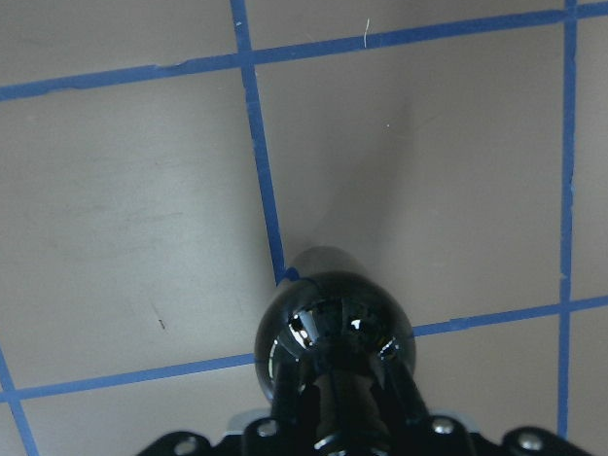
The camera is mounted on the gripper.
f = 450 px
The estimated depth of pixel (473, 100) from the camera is 340 mm.
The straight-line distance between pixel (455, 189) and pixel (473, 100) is 69 mm.
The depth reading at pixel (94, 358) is 378 mm.
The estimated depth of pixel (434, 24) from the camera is 325 mm.
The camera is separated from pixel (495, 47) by 331 mm.
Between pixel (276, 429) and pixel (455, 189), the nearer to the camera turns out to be pixel (276, 429).
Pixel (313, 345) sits 177 mm from the camera.
